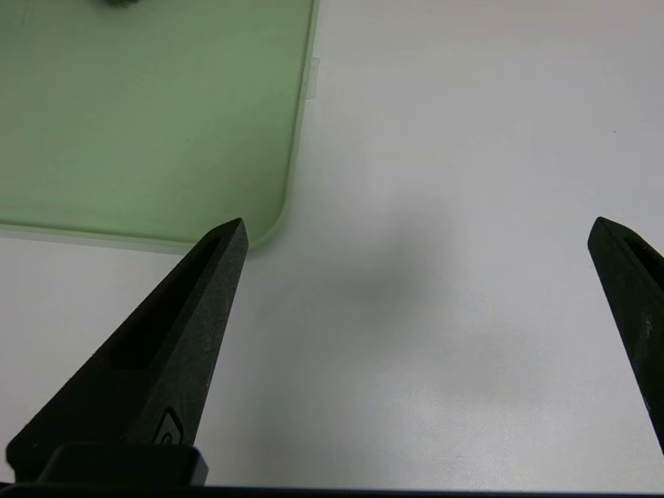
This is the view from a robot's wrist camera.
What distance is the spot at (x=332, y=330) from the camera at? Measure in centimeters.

26.8 cm.

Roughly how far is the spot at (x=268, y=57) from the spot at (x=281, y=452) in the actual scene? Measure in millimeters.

250 mm.

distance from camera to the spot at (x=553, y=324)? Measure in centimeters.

25.4 cm.

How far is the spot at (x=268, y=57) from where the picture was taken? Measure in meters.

0.307 m.

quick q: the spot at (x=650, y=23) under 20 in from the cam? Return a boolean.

True

